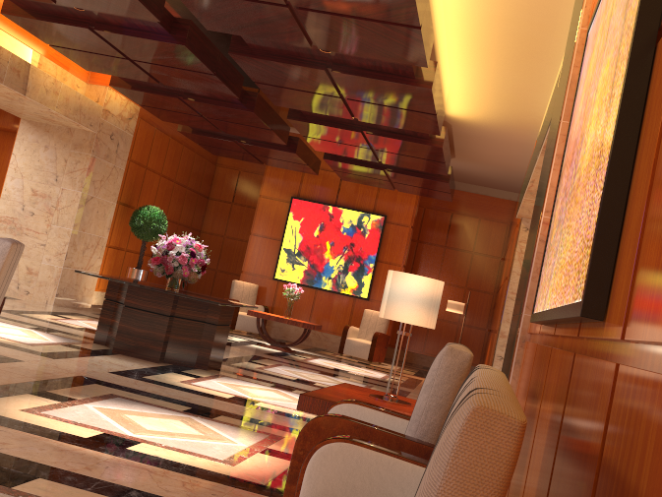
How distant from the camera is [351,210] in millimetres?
17540

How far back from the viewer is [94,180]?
45.5 feet

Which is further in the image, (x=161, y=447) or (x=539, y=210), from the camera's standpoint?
(x=539, y=210)

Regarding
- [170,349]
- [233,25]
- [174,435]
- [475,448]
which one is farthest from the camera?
[170,349]

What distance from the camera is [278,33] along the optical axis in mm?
7918

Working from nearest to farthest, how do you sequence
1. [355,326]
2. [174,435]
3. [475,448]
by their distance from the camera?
[475,448]
[174,435]
[355,326]

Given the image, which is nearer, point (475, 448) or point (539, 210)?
point (475, 448)

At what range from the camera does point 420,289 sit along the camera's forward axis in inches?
195

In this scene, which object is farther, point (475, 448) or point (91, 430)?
point (91, 430)

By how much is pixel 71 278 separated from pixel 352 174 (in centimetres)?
520

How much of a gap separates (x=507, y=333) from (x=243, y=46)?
18.9 feet

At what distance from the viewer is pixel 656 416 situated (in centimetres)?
137

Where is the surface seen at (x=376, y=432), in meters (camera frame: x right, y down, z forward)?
(0.18, 0.71, 3.40)

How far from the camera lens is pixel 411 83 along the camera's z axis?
8688mm

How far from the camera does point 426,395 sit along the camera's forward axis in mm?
3503

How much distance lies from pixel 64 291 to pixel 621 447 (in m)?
13.0

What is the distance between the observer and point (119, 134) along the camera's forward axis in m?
14.4

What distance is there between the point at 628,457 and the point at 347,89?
817cm

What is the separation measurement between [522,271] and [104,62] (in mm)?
6721

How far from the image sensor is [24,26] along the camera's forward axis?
32.3 feet

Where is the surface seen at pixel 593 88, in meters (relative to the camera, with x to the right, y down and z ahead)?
(0.97, -0.59, 3.18)

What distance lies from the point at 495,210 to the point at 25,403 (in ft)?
49.4

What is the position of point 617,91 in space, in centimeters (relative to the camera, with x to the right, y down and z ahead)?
(79, -43, 236)
